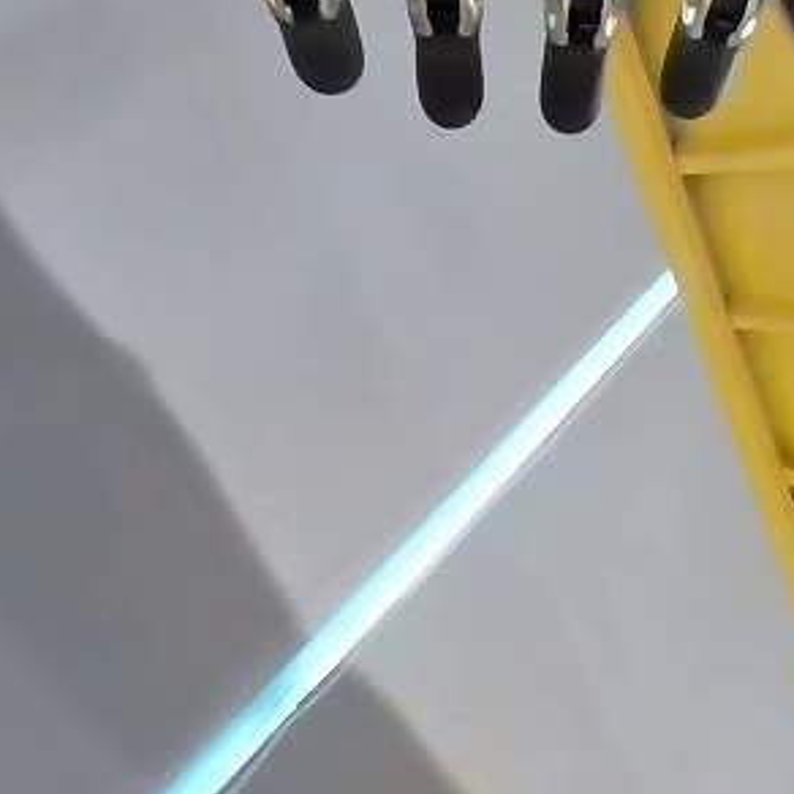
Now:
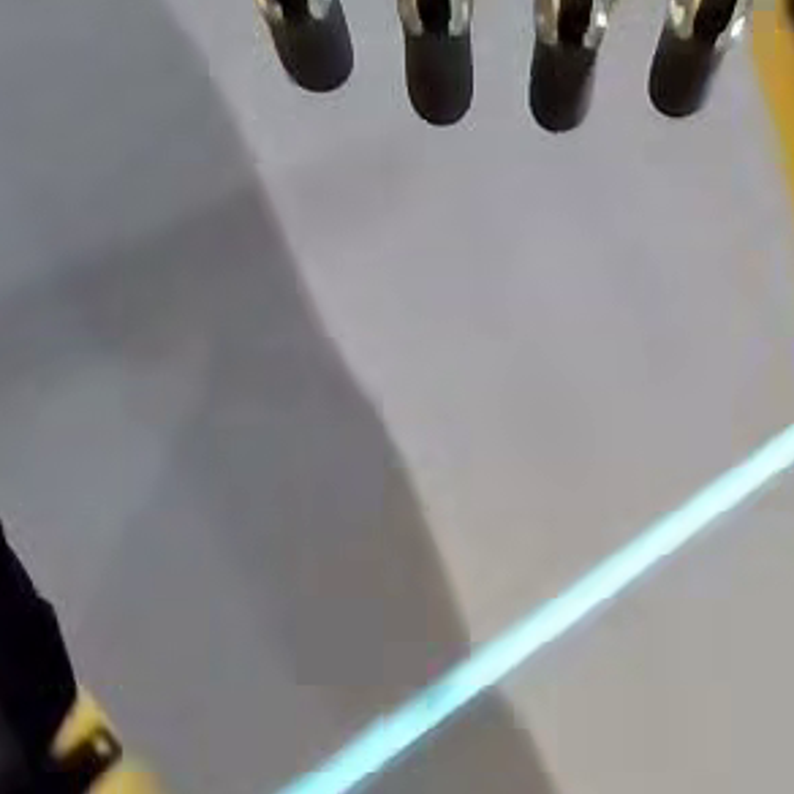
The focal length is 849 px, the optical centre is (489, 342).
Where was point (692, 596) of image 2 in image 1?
[536, 518]
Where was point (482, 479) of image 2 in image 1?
[289, 432]
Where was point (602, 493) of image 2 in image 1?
[428, 425]
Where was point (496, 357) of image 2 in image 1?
[283, 285]
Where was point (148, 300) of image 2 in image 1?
out of view
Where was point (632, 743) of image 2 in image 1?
[495, 686]
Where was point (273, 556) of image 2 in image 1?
[29, 571]
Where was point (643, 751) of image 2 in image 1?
[508, 691]
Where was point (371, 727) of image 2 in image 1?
[196, 745]
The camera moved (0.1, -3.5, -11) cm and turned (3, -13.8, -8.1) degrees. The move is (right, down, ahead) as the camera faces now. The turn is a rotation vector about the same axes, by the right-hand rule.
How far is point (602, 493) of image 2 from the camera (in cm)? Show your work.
Same point in image 1: (428, 425)
Lens distortion: small
Corrected for the turn = (428, 425) rotated by (-3, 13.8, 8.1) degrees = (619, 476)
Shift in x = 619 − 602 = 17 px
Pixels from centre = 619 − 489 = 130 px
Depth = (focal length × move right − pixels from centre × move ahead) ÷ shift = (849 × 0.1 − 130 × (-11)) ÷ 17 = (84.9 − (-1430)) ÷ 17 = 1514.9 ÷ 17 = 89.1 cm
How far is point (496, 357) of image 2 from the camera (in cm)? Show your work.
Same point in image 1: (283, 285)
Lens distortion: small
Corrected for the turn = (283, 285) rotated by (-3, 13.8, 8.1) degrees = (498, 317)
Shift in y = 317 − 357 = -40 px
Pixels from centre = 317 − 342 = -25 px
Depth = (focal length × move down − pixels from centre × move ahead) ÷ shift = (849 × (-3.5) − (-25) × (-11)) ÷ (-40) = (-2971.5 − 275) ÷ (-40) = -3246.5 ÷ (-40) = 81.2 cm
